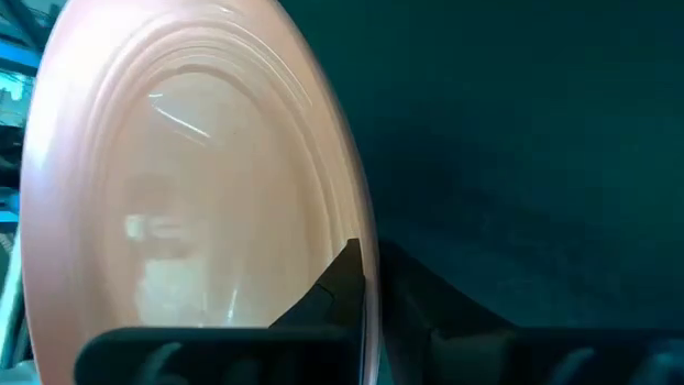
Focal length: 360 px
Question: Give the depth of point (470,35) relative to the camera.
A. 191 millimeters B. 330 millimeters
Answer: A

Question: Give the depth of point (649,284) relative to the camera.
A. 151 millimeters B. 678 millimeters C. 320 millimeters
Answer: A

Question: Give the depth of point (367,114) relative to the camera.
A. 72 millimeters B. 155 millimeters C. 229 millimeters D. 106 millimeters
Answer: C

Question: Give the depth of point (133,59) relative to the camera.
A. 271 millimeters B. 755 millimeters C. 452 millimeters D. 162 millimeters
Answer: D

